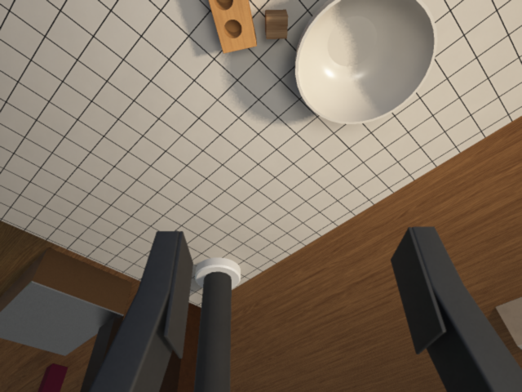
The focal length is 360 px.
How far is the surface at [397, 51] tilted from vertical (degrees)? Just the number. 41
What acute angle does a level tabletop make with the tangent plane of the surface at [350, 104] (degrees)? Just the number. 66
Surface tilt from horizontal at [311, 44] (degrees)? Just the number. 46
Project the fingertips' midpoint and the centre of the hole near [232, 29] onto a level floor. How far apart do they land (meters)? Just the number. 0.047
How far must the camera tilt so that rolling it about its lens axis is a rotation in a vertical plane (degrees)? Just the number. 47
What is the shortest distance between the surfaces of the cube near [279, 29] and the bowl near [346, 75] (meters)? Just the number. 0.017
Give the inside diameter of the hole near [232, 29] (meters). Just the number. 0.019
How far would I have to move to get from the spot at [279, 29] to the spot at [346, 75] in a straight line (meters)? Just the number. 0.106
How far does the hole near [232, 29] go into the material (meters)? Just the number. 0.019
